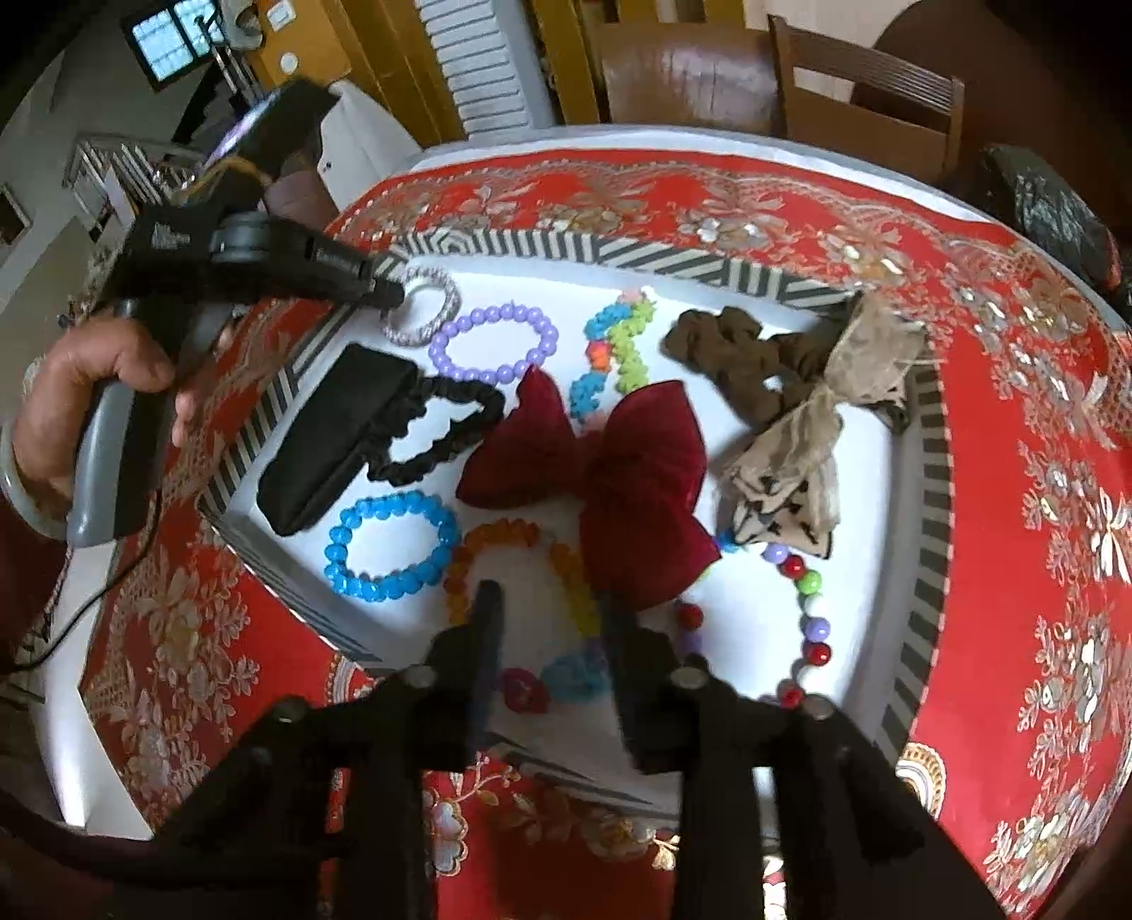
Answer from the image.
Suppose I mirror this picture across its vertical axis. Would the black scrunchie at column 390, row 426 then appear on the right or left?
right
If the camera were pointing due north, would the black pouch be west or east of the red bow?
west
If the red bow were pushed toward the right edge of the photo, would it get horizontally farther from the black pouch?
yes
